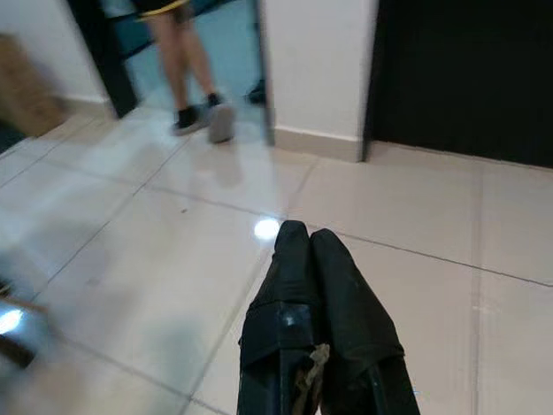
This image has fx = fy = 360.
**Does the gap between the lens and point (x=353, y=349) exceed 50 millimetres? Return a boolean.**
true

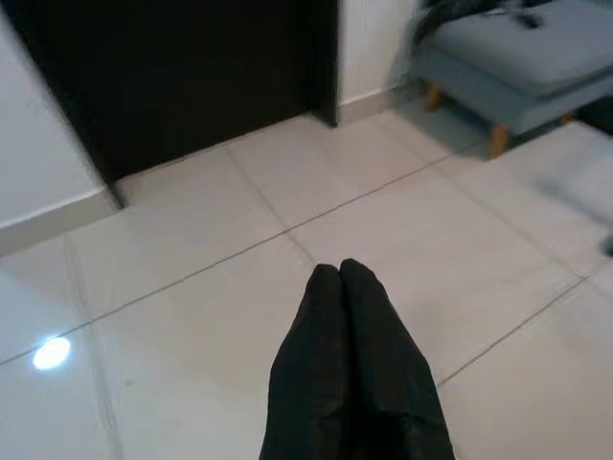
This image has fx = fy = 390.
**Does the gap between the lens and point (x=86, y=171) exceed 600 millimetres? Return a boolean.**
true

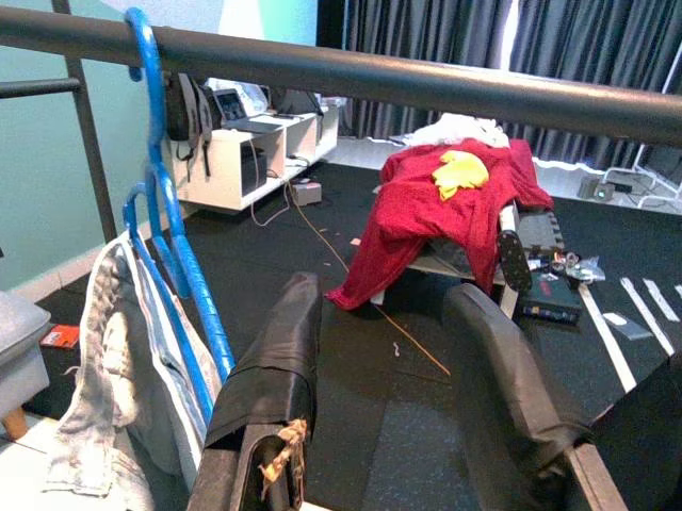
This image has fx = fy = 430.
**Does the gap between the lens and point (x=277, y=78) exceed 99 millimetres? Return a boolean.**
true

